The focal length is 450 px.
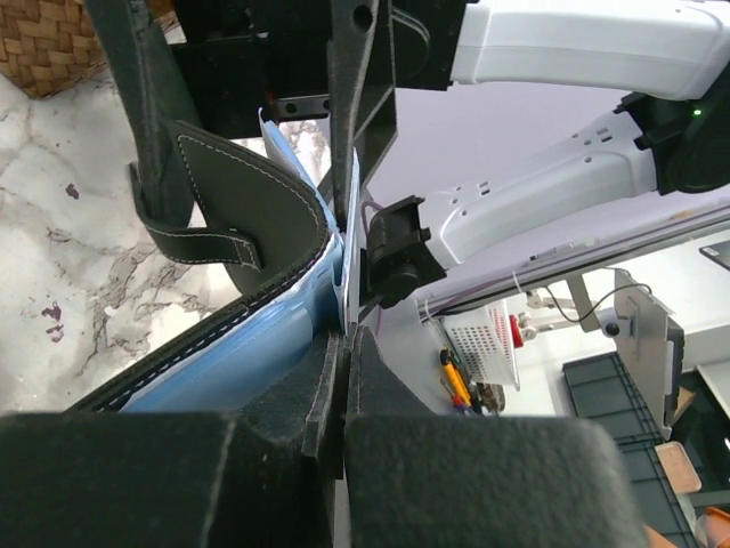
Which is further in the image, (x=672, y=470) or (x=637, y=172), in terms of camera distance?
(x=672, y=470)

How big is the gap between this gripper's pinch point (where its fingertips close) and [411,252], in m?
0.277

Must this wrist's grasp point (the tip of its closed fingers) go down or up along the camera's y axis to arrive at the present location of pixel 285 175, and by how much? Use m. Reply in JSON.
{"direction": "up", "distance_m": 0.050}

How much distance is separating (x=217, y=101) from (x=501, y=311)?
0.928 m

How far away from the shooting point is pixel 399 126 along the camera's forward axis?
69.3cm

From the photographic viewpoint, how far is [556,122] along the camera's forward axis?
0.660 meters

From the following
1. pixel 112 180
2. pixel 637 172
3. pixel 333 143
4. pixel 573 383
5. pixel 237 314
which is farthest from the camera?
pixel 573 383

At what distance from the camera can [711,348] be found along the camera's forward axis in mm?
2522

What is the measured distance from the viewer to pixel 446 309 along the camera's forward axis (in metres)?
0.827

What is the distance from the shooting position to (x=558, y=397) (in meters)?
2.550

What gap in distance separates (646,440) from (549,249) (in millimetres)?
1937

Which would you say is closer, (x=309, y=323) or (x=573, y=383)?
(x=309, y=323)

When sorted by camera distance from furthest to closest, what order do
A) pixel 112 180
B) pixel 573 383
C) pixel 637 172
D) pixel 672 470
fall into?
pixel 573 383 > pixel 672 470 > pixel 637 172 > pixel 112 180

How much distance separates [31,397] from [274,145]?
179 millimetres

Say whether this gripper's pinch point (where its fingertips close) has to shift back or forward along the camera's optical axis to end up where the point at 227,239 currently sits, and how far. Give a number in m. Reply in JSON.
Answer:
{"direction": "forward", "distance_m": 0.020}

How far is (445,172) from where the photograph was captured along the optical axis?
730mm

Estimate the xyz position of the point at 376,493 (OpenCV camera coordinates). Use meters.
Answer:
(0.001, 0.015, 0.030)

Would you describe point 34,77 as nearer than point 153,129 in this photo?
No

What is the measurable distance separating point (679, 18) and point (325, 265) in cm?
29.6

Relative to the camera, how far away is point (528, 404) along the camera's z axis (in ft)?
8.522

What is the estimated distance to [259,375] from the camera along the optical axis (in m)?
0.113

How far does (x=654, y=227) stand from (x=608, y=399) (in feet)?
6.641

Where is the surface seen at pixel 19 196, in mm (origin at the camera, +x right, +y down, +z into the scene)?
(-190, -45, 240)

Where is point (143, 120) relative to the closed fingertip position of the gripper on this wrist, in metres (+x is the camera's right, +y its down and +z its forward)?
(-0.083, -0.082, 0.027)

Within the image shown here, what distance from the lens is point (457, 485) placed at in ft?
0.101

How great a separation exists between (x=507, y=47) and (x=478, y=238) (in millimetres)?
171

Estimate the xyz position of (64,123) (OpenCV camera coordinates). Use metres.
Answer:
(-0.193, -0.098, 0.279)
